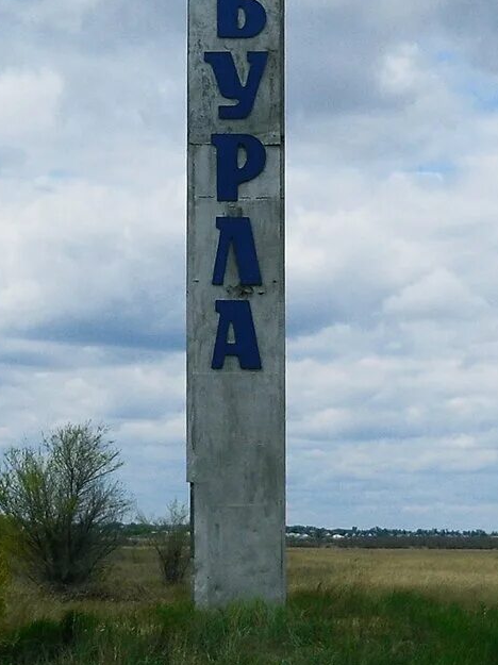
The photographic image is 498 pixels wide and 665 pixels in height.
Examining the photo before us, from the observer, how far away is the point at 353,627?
19.3 m

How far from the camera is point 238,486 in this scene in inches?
839

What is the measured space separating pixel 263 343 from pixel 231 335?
434 mm

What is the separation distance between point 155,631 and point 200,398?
387 cm

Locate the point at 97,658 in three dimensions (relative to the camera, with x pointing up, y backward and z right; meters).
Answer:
(-3.36, -16.99, -1.57)

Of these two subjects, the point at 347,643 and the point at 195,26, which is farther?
the point at 195,26

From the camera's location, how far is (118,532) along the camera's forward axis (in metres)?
38.3

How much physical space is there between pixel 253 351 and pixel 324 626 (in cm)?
387

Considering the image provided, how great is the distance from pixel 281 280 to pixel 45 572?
17.8 metres

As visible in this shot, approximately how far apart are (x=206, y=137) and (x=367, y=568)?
4249cm

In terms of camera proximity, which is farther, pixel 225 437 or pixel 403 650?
pixel 225 437

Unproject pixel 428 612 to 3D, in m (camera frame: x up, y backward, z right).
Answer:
(-3.51, -20.47, 2.26)

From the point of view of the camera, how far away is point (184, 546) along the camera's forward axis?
4038 cm

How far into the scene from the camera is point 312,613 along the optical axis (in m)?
20.7

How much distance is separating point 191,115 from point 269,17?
5.70ft

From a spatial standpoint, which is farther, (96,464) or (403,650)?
(96,464)

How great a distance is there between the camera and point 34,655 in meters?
17.4

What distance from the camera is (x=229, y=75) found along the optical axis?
849 inches

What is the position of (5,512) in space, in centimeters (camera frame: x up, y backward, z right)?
(-429, -3908, -582)

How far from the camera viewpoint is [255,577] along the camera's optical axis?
21254 millimetres

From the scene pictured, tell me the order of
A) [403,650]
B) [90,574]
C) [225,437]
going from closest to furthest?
[403,650]
[225,437]
[90,574]

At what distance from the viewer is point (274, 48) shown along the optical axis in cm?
2165

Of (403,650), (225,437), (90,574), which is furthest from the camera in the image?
(90,574)
